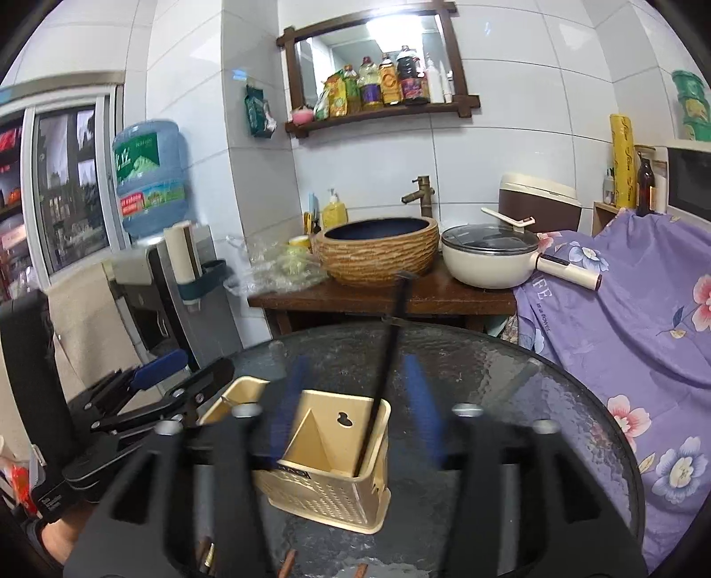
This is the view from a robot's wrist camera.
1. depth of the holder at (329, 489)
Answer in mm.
about 151 millimeters
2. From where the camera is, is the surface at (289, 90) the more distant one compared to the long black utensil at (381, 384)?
yes
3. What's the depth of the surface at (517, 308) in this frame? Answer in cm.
about 59.5 centimeters
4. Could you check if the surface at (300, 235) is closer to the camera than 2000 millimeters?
yes
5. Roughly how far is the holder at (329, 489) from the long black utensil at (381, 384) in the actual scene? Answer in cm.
about 8.7 centimeters
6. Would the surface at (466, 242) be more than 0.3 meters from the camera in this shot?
yes
